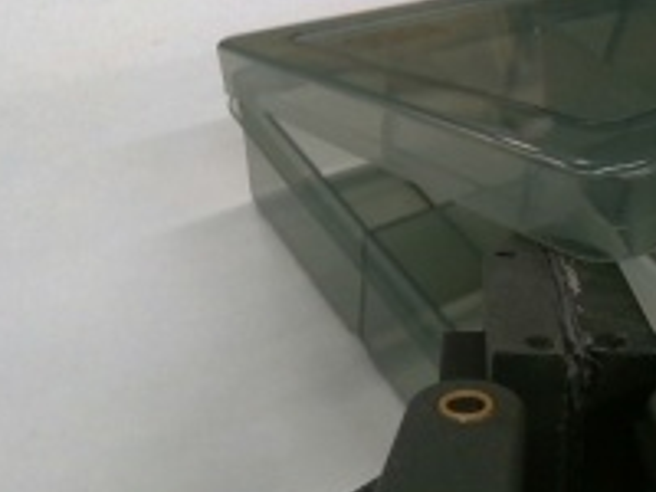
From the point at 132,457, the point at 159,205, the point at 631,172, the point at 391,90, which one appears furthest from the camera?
the point at 159,205

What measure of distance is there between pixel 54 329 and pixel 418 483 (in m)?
0.14

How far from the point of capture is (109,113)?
0.25 meters

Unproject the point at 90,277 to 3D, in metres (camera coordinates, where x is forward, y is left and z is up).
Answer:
(0.197, 0.059, -0.008)

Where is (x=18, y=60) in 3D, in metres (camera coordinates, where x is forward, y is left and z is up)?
(0.267, 0.101, 0.062)

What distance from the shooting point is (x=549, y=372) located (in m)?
0.08

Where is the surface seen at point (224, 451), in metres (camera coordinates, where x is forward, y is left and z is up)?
(0.161, 0.022, -0.045)

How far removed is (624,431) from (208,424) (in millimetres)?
110

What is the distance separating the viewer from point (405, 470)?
0.205 ft

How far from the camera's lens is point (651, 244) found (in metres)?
0.09

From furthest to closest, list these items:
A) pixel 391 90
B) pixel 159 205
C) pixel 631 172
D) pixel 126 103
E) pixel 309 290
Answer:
1. pixel 126 103
2. pixel 159 205
3. pixel 309 290
4. pixel 391 90
5. pixel 631 172

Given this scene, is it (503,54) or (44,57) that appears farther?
(44,57)

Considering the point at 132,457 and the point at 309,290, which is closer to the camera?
the point at 132,457

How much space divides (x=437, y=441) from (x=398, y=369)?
97 millimetres

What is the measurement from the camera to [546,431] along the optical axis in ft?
0.25

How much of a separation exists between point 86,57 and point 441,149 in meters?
0.19

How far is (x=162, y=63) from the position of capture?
10.61 inches

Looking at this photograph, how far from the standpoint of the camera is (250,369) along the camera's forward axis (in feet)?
0.58

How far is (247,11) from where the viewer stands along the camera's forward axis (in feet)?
0.98

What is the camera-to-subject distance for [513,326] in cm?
8.2

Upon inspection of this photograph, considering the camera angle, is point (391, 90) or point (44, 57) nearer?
point (391, 90)

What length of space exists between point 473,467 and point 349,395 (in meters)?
0.11
